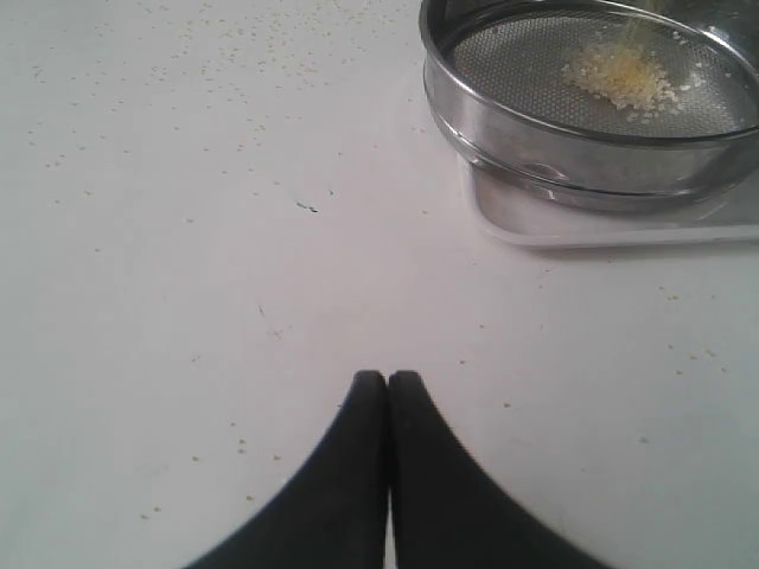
If you cut the photo in half but wanted to keep the sieve located at (581, 157), which half would you throw away, right or left?
left
From the camera's view, which way would the sieve located at (581, 157) have to be slid to move it toward the gripper, left or right?
left
Would the horizontal pixel coordinate of the centre be smaller than that of the white tray located at (520, 218)?
yes
